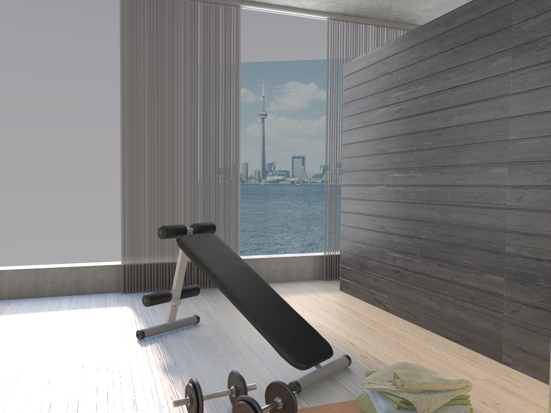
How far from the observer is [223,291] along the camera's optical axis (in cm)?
266

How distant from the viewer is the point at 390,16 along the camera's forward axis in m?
4.97

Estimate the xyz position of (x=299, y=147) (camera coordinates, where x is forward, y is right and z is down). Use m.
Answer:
(33.85, 1.74, -4.18)

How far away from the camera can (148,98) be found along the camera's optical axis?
4.34 meters

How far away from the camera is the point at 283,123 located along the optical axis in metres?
34.0

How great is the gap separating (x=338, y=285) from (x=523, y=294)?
235 centimetres

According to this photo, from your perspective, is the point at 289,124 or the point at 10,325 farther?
the point at 289,124

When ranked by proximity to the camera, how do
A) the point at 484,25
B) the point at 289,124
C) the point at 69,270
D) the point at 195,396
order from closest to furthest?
the point at 195,396, the point at 484,25, the point at 69,270, the point at 289,124

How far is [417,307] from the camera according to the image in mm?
3454

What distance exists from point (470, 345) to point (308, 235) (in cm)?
3111

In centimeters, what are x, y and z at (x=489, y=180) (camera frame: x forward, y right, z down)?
(279, 125, -15)

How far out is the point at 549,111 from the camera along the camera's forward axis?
7.93ft

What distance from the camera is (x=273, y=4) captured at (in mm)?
4638

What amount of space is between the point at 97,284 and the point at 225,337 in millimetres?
1769

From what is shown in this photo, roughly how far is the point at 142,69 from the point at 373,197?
235cm

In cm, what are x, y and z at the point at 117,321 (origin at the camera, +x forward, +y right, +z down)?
(349, -116, 84)

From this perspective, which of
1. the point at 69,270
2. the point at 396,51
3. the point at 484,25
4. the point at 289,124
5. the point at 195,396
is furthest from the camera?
the point at 289,124

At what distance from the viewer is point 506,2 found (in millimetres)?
2664

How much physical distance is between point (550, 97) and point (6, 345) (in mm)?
3405

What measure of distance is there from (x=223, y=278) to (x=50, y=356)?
110 cm

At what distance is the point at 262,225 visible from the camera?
3459 centimetres
